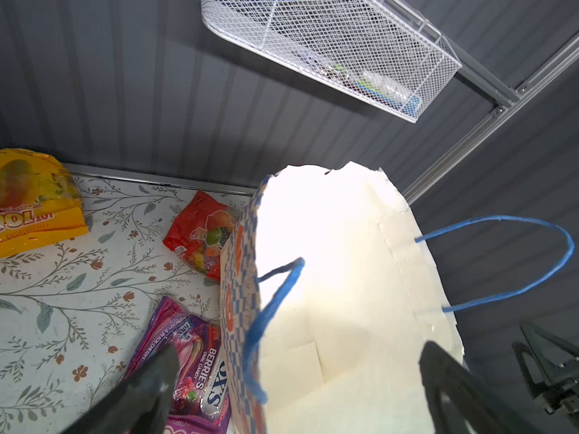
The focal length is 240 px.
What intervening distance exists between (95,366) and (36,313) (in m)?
0.110

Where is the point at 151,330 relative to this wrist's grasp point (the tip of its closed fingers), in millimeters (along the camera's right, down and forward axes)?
(-214, 112, 289)

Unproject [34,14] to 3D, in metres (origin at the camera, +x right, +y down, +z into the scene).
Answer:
(-0.337, -0.251, 0.336)

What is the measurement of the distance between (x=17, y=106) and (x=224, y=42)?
0.353 meters

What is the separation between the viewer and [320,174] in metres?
0.305

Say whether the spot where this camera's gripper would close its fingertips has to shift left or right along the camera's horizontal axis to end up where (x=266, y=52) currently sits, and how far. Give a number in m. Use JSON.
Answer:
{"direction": "left", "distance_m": 0.032}

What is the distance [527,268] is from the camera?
593 mm

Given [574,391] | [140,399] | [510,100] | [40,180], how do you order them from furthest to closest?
[510,100]
[40,180]
[574,391]
[140,399]

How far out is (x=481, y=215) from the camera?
2.278 feet

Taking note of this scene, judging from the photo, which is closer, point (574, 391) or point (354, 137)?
point (574, 391)

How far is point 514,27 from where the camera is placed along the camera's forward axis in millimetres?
486

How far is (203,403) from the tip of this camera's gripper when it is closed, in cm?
35.8

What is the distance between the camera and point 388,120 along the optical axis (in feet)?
2.009

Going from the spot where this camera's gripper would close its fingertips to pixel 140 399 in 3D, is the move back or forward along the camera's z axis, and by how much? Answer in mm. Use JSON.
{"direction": "back", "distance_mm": 20}

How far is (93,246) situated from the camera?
17.03 inches

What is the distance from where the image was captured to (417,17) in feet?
1.360

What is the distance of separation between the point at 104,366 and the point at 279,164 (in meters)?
0.501

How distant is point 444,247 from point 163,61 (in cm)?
88.0

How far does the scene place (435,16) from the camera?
0.437 meters

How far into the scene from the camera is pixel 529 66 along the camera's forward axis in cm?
57.1

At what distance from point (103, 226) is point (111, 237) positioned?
0.026 metres

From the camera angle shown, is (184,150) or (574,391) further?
(184,150)

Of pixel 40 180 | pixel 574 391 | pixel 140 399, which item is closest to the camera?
pixel 140 399

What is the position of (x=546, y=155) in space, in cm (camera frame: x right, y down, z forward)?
(63.5, -14.2, 57.4)

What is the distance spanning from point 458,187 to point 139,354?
899mm

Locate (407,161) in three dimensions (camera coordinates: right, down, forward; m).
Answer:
(0.379, -0.167, 0.763)

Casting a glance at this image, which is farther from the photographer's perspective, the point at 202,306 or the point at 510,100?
the point at 510,100
